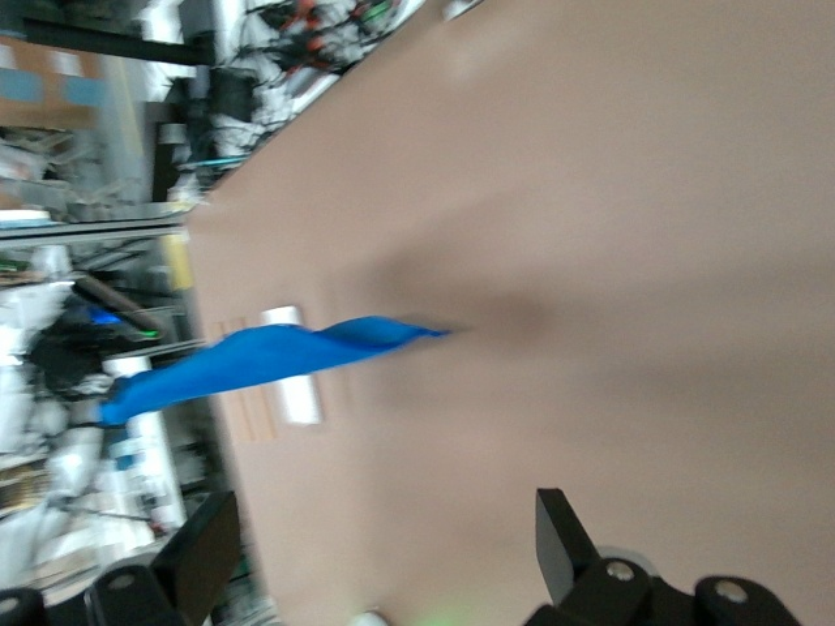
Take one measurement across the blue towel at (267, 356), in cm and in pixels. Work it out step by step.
True size ≈ 5.7 cm
Edge pixels: (260, 328), (274, 379)
Apparent size = √((274 − 260)² + (379 − 328)²) = 53 px
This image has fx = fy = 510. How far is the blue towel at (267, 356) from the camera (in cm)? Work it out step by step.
Distance from the camera = focal length × true size ÷ apparent size = 510 × 5.7 ÷ 53 = 54.8 cm
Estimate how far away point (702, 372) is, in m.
0.440
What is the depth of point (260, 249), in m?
1.055
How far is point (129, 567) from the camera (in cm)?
10.9
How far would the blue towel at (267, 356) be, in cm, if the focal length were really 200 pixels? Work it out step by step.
Distance from the camera = focal length × true size ÷ apparent size = 200 × 5.7 ÷ 53 = 21.5 cm
